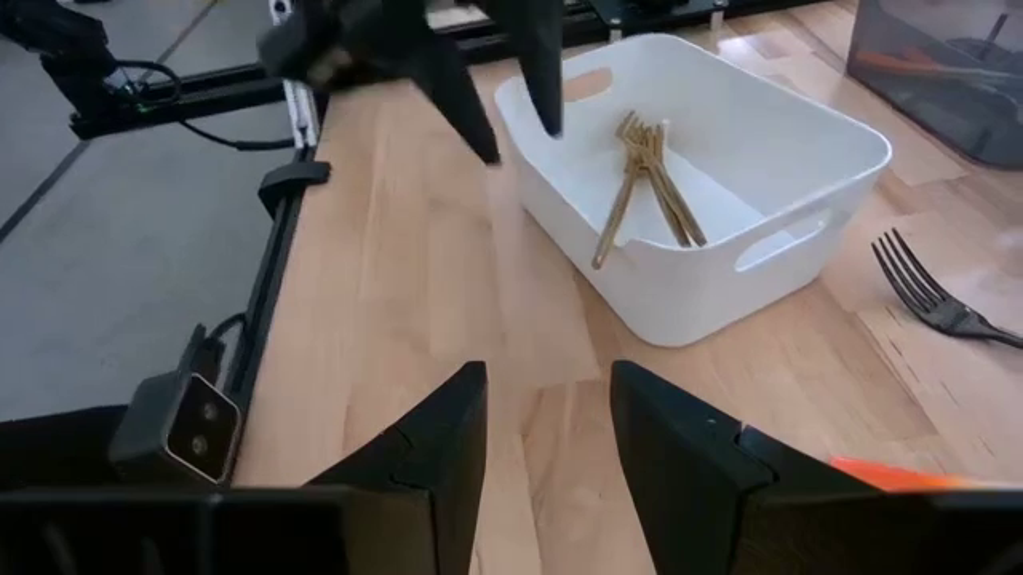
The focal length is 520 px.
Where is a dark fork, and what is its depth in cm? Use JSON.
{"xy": [947, 313], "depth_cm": 26.6}
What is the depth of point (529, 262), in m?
0.34
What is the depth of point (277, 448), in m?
0.27
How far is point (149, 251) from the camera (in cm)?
175.7
